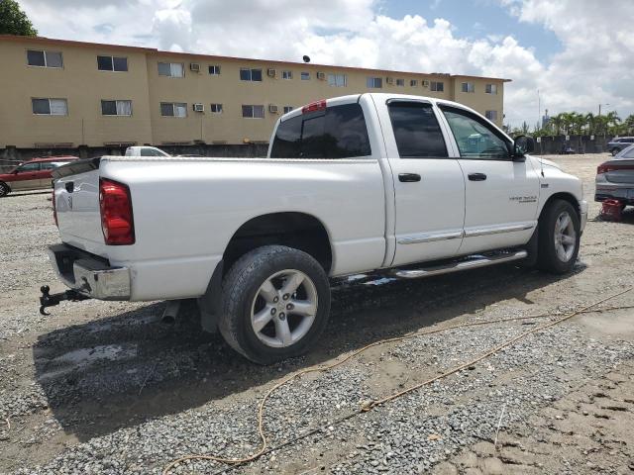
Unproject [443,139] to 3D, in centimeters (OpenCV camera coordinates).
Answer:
(121, -94, 453)

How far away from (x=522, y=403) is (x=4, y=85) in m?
32.2

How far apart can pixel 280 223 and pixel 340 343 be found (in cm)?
109

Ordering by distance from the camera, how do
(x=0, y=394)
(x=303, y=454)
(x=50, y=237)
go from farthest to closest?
(x=50, y=237) > (x=0, y=394) > (x=303, y=454)

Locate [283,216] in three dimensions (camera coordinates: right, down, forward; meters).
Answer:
(-0.25, -0.16, 3.61)

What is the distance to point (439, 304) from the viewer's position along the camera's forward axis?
15.5 ft

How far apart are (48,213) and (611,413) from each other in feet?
43.9

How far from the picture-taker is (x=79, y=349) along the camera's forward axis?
3.85m

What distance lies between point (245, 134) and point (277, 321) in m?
32.8

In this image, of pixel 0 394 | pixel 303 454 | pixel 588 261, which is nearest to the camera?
pixel 303 454

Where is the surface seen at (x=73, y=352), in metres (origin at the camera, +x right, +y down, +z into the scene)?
(-1.95, 0.92, 3.79)

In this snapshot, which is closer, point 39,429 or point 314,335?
point 39,429

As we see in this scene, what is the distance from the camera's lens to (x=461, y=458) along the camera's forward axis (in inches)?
93.6

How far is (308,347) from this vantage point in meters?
3.58

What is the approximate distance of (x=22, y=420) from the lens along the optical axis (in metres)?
2.85

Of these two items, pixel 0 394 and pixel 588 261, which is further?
pixel 588 261

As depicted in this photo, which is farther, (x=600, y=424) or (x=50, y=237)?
(x=50, y=237)

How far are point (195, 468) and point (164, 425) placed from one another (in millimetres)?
474

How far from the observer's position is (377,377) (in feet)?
10.6

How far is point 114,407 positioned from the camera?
9.73ft

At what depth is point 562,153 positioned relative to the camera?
158 feet

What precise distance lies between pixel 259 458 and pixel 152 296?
1.22 metres

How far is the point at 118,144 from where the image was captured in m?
30.1
